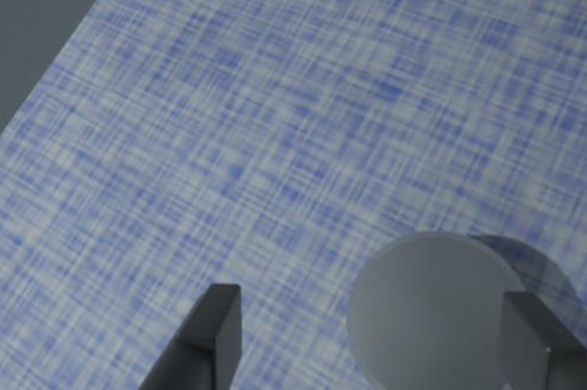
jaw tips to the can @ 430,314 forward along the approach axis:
3.3 inches
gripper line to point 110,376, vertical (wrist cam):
3.7 inches down
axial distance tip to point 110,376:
4.9 inches
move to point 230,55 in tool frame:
3.2 inches left; 3.4 inches up; 8.5 inches forward
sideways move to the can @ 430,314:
1.3 inches right
